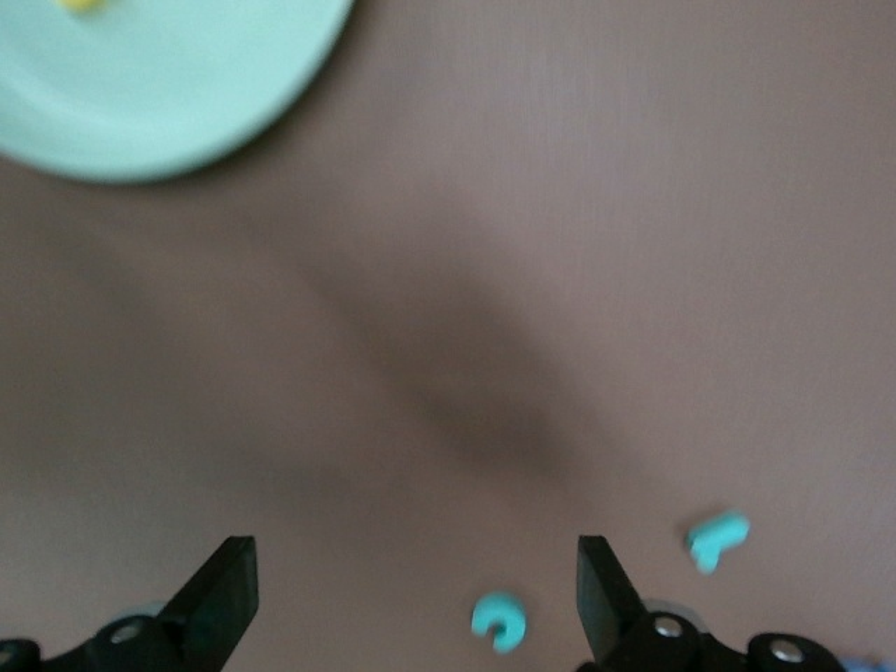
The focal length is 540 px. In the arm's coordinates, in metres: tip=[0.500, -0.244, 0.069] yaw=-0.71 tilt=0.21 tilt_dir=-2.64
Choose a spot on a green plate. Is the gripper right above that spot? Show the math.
Green plate: pixel (122, 90)
Going straight down, the gripper lands at: (441, 435)
Offset right in the picture ≈ -0.116 m
Offset up in the picture ≈ 0.143 m
Picture right, in the arm's axes = (cos(yaw), sin(yaw)) = (cos(-0.71), sin(-0.71)) = (0.758, -0.652)
Picture up, in the arm's axes = (-sin(yaw), cos(yaw)) = (0.652, 0.758)
Move = offset right * picture right + offset up * picture up = -0.116 * (0.758, -0.652) + 0.143 * (0.652, 0.758) = (0.005, 0.184) m
New position = tip + move = (0.500, -0.244) + (0.005, 0.184) = (0.505, -0.060) m
Distance to move = sqrt(0.005^2 + 0.184^2) = 0.184 m
Lined up (within 0.02 m)? 0.184 >= 0.02, so no
